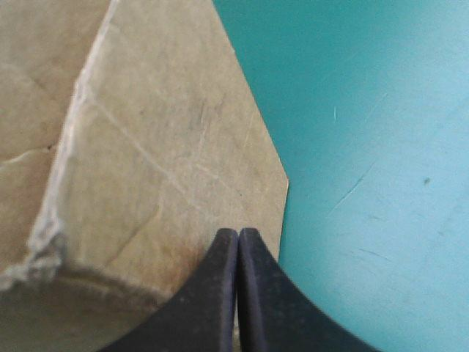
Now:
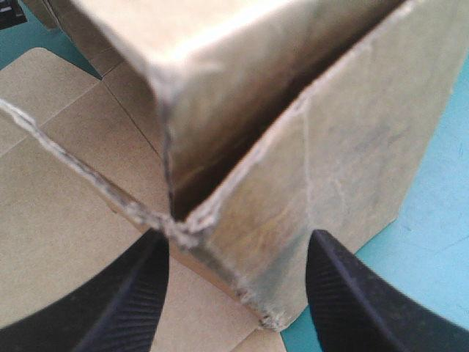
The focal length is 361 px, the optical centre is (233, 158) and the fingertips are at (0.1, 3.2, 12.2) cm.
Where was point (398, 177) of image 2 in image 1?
[256, 143]
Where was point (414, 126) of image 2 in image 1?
[229, 92]
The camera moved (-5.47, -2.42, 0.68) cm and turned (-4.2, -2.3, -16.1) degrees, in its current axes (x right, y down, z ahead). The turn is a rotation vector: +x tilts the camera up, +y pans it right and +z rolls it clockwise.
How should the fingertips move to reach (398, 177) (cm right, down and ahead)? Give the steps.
In image 1: (256, 143)
Lens distortion: small
Without the rotation = (256, 143) rotated by (4.2, 2.3, 16.1) degrees = (278, 126)
Disparity in x = 278 − 398 = -120 px
Pixels from centre = 278 − 233 = 45 px
Depth = (focal length × move right − pixels from centre × move ahead) ÷ disparity = (361 × (-5.47) − 45 × 0.68) ÷ (-120) = (-1974.67 − 30.6) ÷ (-120) = -2005.27 ÷ (-120) = 16.7 cm
Right of the camera = (x − centre x) × depth ÷ focal length = (398 − 233) × 16.7 ÷ 361 = 7.6 cm
Down from the camera = (y − centre y) × depth ÷ focal length = (177 − 158) × 16.7 ÷ 361 = 0.9 cm
Offset = (right, down, depth) − fingertips = (7.6, 0.9, 16.7) − (0.1, 3.2, 12.2) = (7.5, -2.3, 4.5) cm
Would the fingertips close on that exact spot? no
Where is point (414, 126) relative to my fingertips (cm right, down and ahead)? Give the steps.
In image 1: (229, 92)
Lens distortion: small
Without the rotation = (229, 92) rotated by (4.2, 2.3, 16.1) degrees = (266, 68)
Disparity in x = 266 − 414 = -148 px
Pixels from centre = 266 − 233 = 33 px
Depth = (focal length × move right − pixels from centre × move ahead) ÷ disparity = (361 × (-5.47) − 33 × 0.68) ÷ (-148) = (-1974.67 − 22.44) ÷ (-148) = -1997.11 ÷ (-148) = 13.5 cm
Right of the camera = (x − centre x) × depth ÷ focal length = (414 − 233) × 13.5 ÷ 361 = 6.8 cm
Down from the camera = (y − centre y) × depth ÷ focal length = (126 − 158) × 13.5 ÷ 361 = -1.2 cm
Offset = (right, down, depth) − fingertips = (6.8, -1.2, 13.5) − (0.1, 3.2, 12.2) = (6.7, -4.4, 1.3) cm
Would the fingertips close on that exact spot? no
